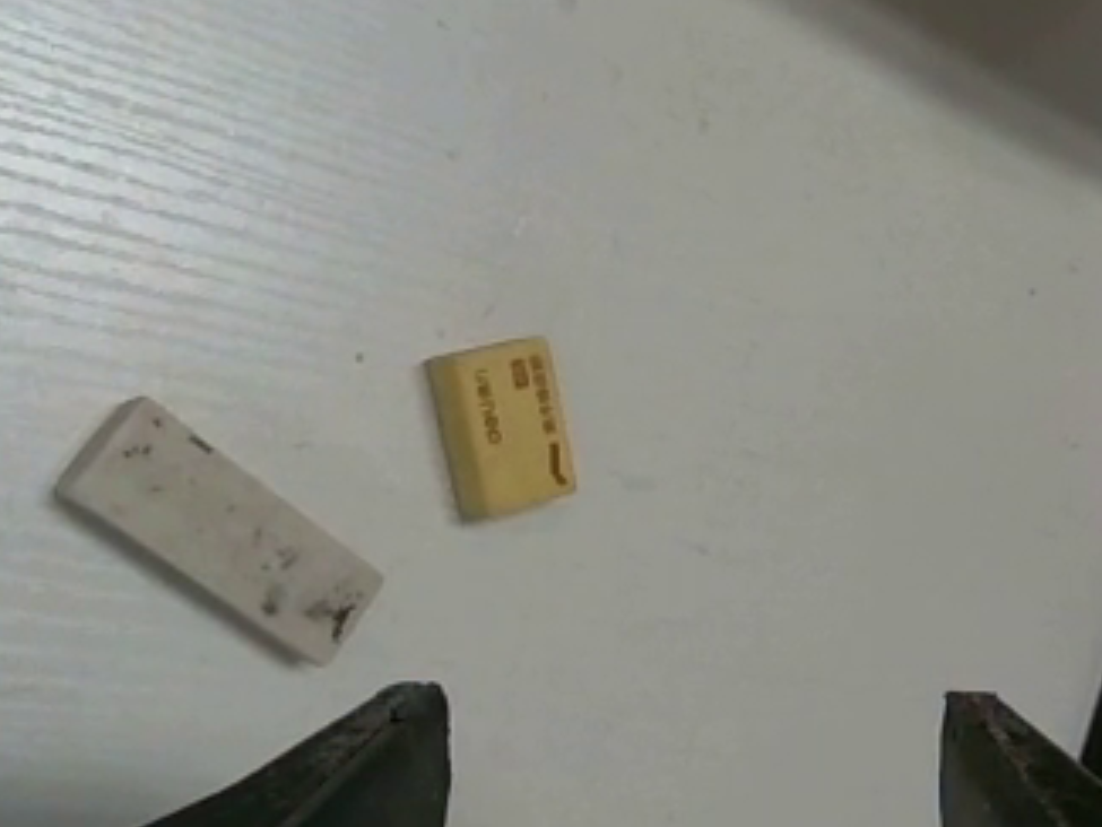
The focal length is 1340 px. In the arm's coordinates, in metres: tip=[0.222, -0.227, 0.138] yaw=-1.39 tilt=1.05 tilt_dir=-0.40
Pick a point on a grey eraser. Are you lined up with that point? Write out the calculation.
Grey eraser: pixel (215, 530)
Going straight down, the gripper lands at: (259, 629)
Gap right in the image ≈ -0.007 m
Gap up in the image ≈ 0.018 m
Image right, in the arm's axes = (cos(yaw), sin(yaw)) = (cos(-1.39), sin(-1.39)) = (0.180, -0.984)
Image up, in the arm's axes = (-sin(yaw), cos(yaw)) = (0.984, 0.180)
Move = gap right · image right + gap up · image up = -0.007 · (0.180, -0.984) + 0.018 · (0.984, 0.180) = (0.016, 0.010) m
New position = tip + move = (0.222, -0.227) + (0.016, 0.010) = (0.238, -0.217) m
Length of the move = √(0.016² + 0.010²) = 0.019 m
Lined up (within 0.02 m)? 0.019 < 0.02, so yes
